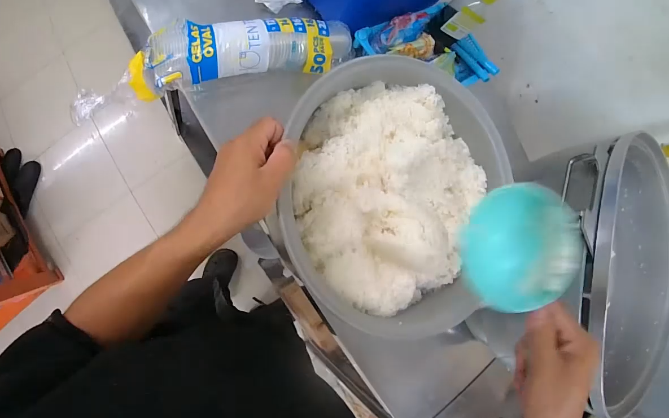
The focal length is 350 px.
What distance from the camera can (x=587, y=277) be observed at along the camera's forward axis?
325 mm

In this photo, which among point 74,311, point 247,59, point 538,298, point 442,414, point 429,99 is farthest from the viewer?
point 442,414

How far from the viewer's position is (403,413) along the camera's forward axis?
629 millimetres

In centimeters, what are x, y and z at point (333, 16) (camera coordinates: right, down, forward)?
(0.4, -36.6, 58.3)

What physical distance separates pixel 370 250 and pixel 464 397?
0.589 metres

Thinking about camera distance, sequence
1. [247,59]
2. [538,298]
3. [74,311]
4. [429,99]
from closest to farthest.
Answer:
[538,298] → [74,311] → [429,99] → [247,59]

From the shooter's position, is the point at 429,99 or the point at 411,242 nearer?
the point at 411,242

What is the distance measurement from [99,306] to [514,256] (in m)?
0.368

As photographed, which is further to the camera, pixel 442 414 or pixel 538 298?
pixel 442 414

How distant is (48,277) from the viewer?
38.87 inches

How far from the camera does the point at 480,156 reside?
1.615 feet

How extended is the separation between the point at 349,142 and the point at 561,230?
0.266 m

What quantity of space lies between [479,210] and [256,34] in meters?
0.416

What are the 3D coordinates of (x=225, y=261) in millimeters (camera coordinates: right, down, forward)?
(-389, 187, 1188)

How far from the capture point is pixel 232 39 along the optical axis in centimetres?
46.4

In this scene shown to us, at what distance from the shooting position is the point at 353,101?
17.25 inches

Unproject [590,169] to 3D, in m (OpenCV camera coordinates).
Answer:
(0.320, -0.056, 0.344)

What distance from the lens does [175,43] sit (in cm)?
44.6

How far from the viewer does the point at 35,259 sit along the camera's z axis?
0.927 meters

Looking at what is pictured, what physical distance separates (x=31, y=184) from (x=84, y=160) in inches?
11.38

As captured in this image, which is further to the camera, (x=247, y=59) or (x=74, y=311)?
(x=247, y=59)

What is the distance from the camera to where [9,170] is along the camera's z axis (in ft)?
3.259

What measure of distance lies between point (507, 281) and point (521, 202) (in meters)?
0.063
